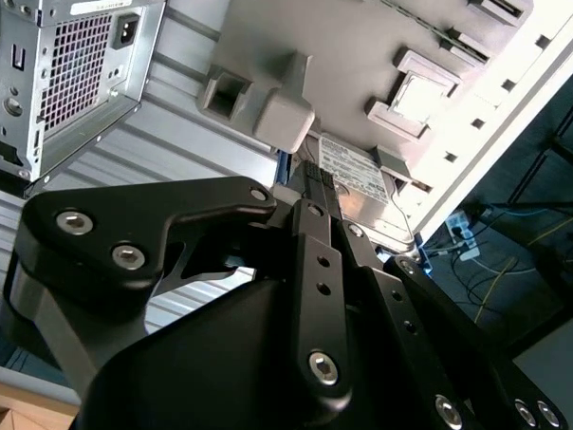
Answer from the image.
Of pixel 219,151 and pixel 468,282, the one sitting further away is pixel 468,282.
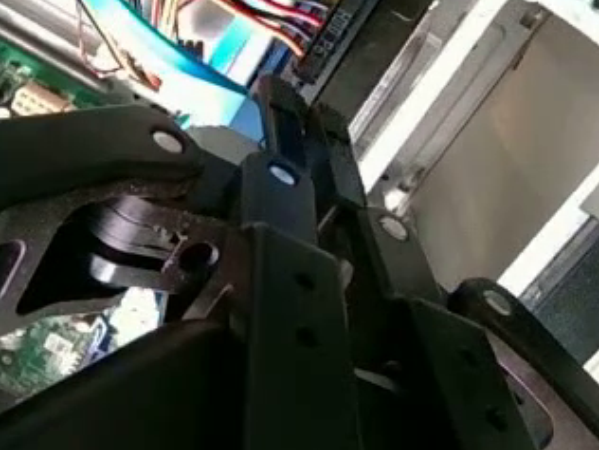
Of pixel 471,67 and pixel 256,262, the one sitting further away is pixel 471,67.
